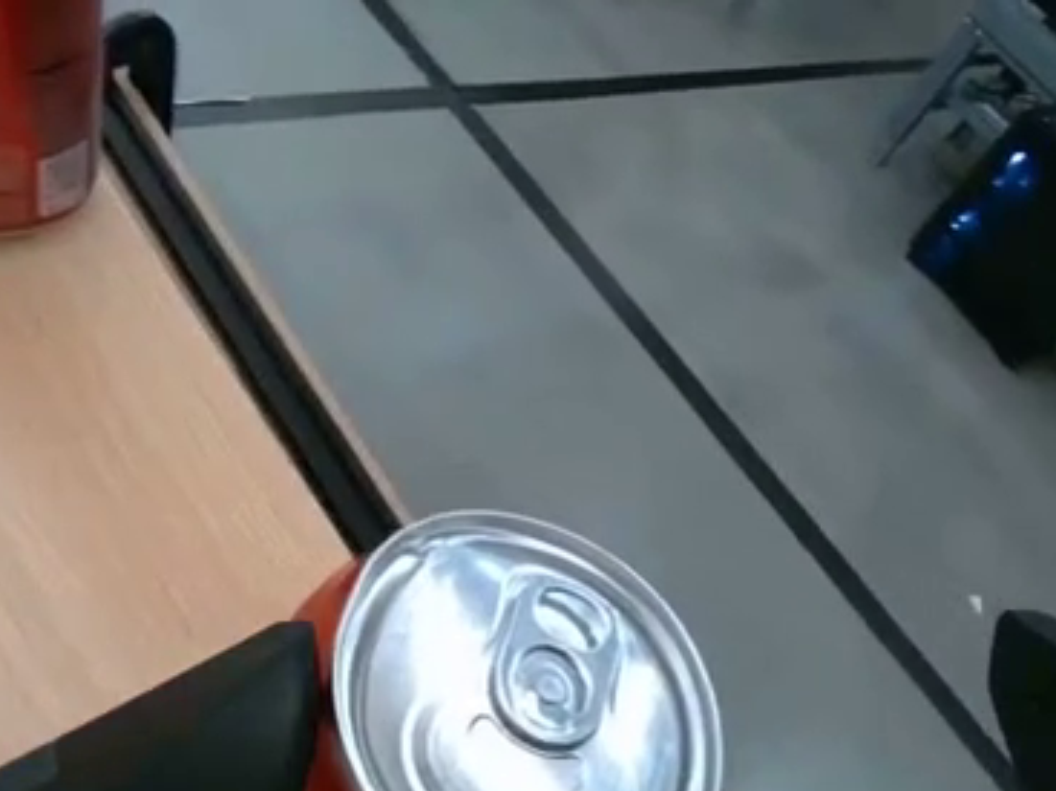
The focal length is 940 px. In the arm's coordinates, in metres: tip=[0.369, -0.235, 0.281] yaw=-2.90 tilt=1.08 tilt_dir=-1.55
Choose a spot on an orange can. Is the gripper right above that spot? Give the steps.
Orange can: at (513, 723)
Going straight down, the gripper lands at: (616, 714)
Gap right in the image ≈ -0.013 m
Gap up in the image ≈ -0.004 m
Image right, in the arm's axes = (cos(yaw), sin(yaw)) = (cos(-2.90), sin(-2.90)) = (-0.971, -0.239)
Image up, in the arm's axes = (-sin(yaw), cos(yaw)) = (0.239, -0.971)
Move = gap right × image right + gap up × image up = -0.013 × (-0.971, -0.239) + (-0.004) × (0.239, -0.971) = (0.012, 0.007) m
Target = tip + move = (0.369, -0.235) + (0.012, 0.007) = (0.381, -0.228) m
Distance to move = √(0.012² + 0.007²) = 0.014 m
Lined up (within 0.02 m)? 0.014 < 0.02, so yes
